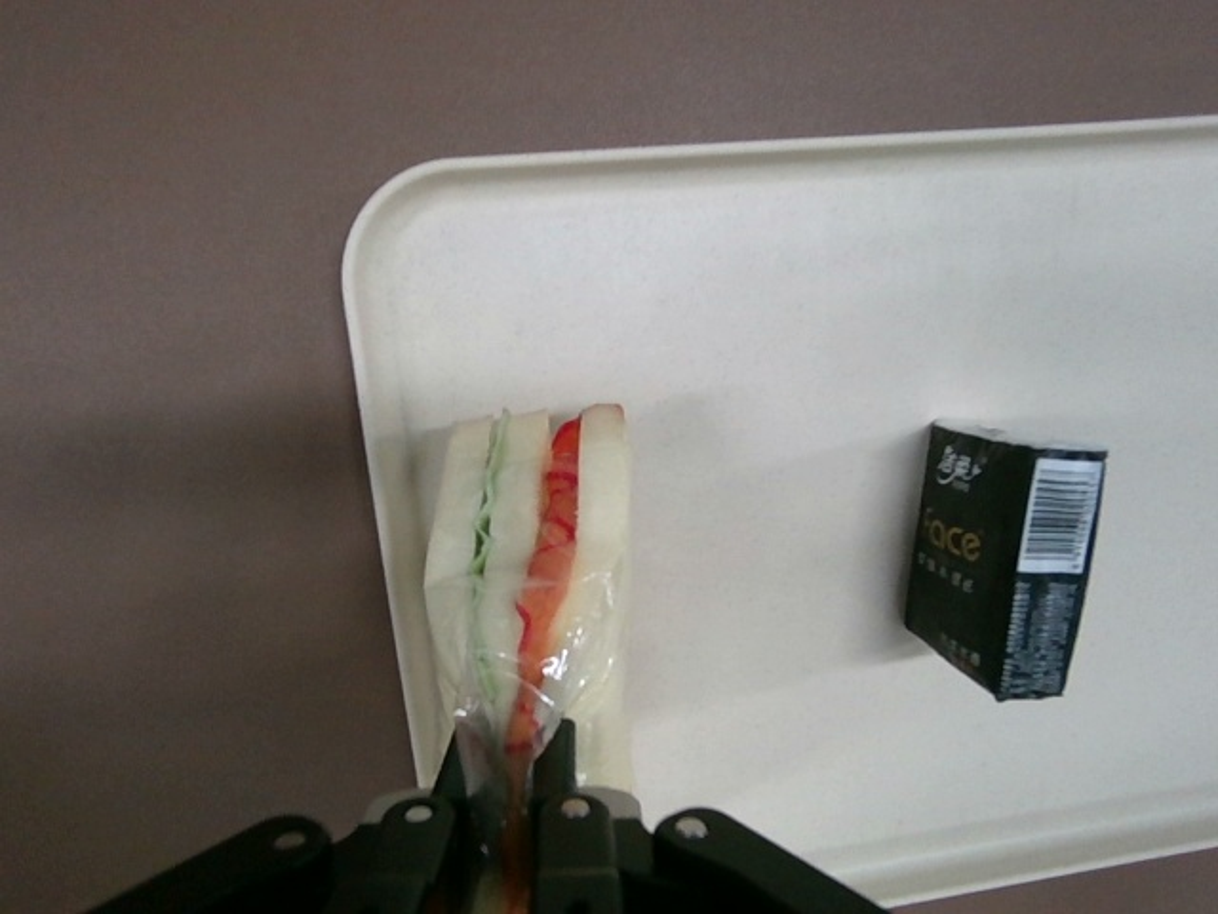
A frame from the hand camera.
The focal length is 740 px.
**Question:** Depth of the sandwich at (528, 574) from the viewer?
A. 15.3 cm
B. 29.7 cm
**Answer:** A

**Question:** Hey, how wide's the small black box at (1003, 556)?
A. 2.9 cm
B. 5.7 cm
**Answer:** B

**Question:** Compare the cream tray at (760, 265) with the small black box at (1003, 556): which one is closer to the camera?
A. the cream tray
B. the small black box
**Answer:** B

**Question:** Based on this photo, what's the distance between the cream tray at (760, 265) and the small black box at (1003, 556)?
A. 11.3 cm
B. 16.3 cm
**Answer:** A

